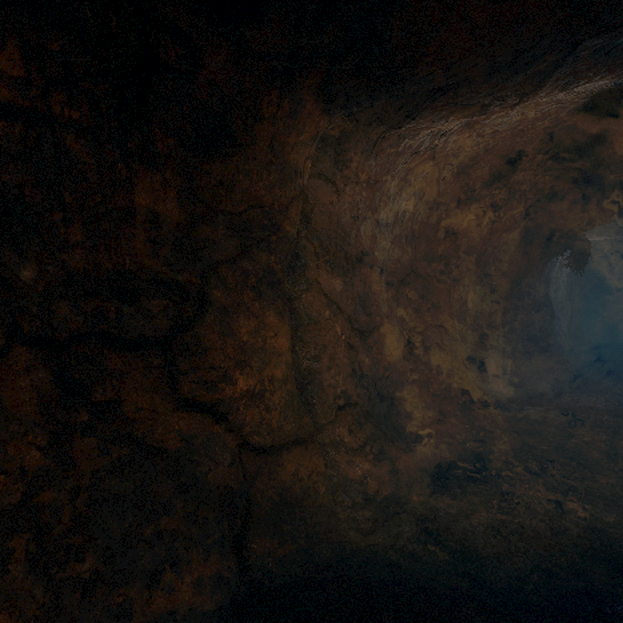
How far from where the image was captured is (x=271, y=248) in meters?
4.53

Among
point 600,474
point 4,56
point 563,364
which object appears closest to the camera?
point 4,56

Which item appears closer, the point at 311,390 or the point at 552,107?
the point at 311,390

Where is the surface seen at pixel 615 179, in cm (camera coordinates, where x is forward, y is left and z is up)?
(835, -549, 239)

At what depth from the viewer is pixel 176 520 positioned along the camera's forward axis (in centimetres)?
347

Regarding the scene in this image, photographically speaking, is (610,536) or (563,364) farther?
(563,364)

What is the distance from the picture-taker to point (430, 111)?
4562 mm

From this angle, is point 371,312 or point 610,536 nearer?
point 610,536

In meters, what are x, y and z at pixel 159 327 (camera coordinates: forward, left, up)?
(3.53, 1.30, -0.14)

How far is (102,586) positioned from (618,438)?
28.3ft

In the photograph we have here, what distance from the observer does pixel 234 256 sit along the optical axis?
4074mm

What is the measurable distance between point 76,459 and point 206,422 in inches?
43.3

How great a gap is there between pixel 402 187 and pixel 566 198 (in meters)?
4.26

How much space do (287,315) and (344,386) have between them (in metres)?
1.31

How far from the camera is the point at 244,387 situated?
13.1 feet

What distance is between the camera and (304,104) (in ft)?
13.5

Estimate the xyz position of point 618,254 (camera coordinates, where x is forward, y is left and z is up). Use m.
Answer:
(17.44, -11.65, 2.16)

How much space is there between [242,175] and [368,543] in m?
4.01

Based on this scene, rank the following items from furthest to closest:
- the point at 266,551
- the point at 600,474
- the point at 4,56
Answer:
the point at 600,474 → the point at 266,551 → the point at 4,56

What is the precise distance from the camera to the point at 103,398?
3181mm

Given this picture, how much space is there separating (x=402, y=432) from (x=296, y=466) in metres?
2.67

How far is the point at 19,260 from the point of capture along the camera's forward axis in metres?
2.76

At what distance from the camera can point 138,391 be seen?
3328mm
